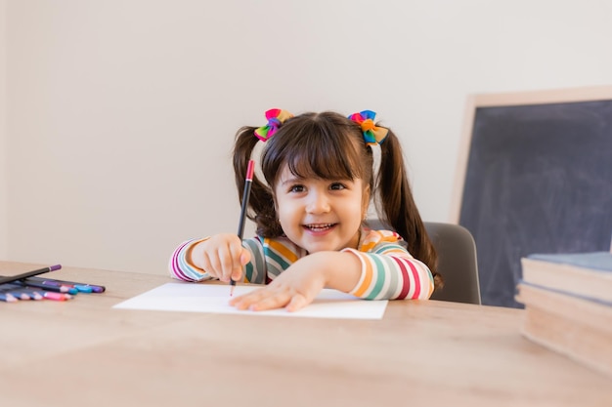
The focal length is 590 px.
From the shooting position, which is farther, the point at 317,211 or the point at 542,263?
the point at 317,211

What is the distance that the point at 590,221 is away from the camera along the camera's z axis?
1635 mm

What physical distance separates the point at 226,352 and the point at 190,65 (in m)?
1.87

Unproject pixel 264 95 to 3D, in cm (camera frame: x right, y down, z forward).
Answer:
(-15, -40, 218)

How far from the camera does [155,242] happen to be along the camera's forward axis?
2352mm

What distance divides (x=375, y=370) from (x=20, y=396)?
27 cm

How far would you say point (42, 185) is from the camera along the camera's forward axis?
2.49 metres

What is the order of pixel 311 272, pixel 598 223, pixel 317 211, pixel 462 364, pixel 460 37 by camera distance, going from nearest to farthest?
pixel 462 364, pixel 311 272, pixel 317 211, pixel 598 223, pixel 460 37

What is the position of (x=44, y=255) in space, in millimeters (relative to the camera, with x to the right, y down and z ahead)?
(-1111, 220, 2510)

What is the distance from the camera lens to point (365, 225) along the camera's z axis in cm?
137

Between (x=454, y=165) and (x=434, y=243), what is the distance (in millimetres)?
723

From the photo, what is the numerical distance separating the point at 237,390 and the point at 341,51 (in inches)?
70.1

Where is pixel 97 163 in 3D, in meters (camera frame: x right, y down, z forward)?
(-0.85, -0.16, 2.40)

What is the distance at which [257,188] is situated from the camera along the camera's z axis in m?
1.39

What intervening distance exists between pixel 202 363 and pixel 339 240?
0.67 m

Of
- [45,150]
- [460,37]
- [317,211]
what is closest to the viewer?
[317,211]

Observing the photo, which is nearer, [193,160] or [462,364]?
[462,364]

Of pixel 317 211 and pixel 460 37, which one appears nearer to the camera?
pixel 317 211

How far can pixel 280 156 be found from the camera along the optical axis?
116 cm

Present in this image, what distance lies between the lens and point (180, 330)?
0.61 meters

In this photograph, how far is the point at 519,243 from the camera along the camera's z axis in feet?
5.60

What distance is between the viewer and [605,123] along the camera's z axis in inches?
64.5

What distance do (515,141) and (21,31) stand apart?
2.00 metres
